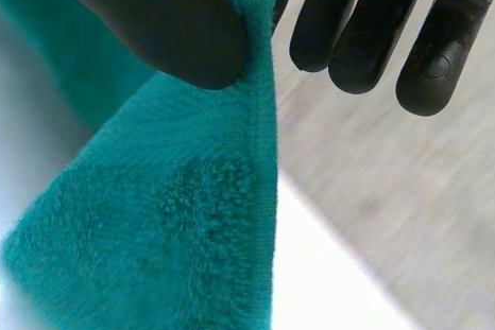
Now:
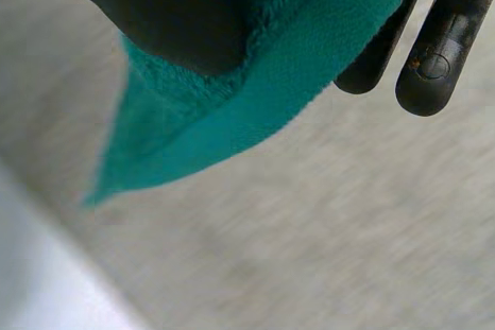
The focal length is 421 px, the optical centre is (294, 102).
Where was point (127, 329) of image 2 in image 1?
[396, 329]
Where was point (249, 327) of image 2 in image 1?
out of view
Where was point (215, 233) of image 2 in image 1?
[484, 230]
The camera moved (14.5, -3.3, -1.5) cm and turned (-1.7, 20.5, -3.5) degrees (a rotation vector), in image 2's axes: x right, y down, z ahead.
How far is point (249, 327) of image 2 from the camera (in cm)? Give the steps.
Same point in image 1: out of view, so can't triangulate
Depth ≈ 59.4 cm
